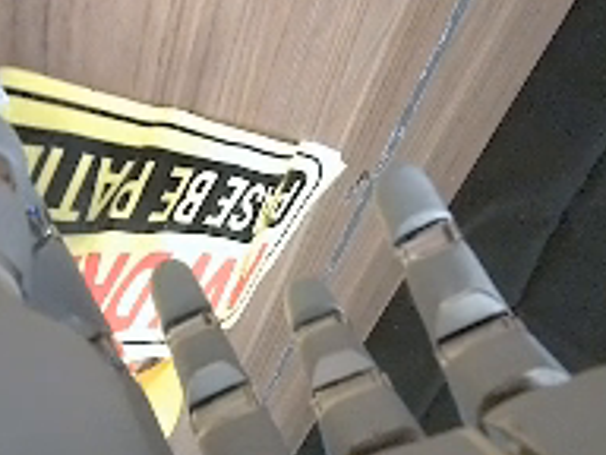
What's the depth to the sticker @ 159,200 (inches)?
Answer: It's about 9.6in away.
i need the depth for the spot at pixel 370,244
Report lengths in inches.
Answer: Its depth is about 22.3in.
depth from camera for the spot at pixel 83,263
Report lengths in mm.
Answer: I'd say 227mm.
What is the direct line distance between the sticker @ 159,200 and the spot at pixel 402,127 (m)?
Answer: Looks like 0.232m.
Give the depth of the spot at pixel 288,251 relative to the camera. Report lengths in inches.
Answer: Depth: 16.1in.
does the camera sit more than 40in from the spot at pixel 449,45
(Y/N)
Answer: N
